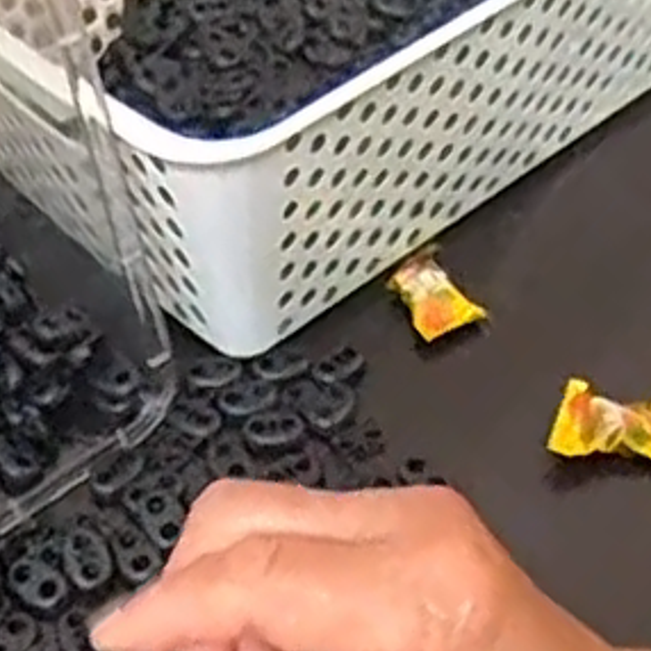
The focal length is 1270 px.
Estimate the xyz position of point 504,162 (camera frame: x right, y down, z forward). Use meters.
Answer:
(0.071, -0.065, 0.510)

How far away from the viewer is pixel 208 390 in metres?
0.451

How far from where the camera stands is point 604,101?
1.762ft

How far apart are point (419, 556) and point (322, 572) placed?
0.019 m

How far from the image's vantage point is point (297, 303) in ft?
1.497

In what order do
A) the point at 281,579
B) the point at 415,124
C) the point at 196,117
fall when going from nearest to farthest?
the point at 281,579, the point at 415,124, the point at 196,117

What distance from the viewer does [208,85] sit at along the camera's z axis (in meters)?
0.495

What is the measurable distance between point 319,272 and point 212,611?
21.5 cm

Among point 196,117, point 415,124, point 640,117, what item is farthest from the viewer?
point 640,117

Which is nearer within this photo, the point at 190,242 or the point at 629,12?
the point at 190,242

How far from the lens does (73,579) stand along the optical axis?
0.397 metres

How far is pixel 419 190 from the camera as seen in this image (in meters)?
0.476

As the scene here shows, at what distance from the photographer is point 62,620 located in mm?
390

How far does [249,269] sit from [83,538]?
0.341 feet

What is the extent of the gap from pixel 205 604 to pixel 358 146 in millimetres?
203

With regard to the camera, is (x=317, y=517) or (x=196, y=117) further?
(x=196, y=117)

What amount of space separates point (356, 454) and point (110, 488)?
0.277 ft

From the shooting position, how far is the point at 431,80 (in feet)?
1.410

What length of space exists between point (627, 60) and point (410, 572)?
1.124ft

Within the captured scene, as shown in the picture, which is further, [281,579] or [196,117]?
[196,117]

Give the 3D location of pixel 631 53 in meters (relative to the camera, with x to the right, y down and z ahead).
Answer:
(0.126, -0.112, 0.530)

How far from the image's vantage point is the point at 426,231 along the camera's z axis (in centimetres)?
49.4

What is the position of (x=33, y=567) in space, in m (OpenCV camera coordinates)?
(-0.093, 0.077, 0.400)
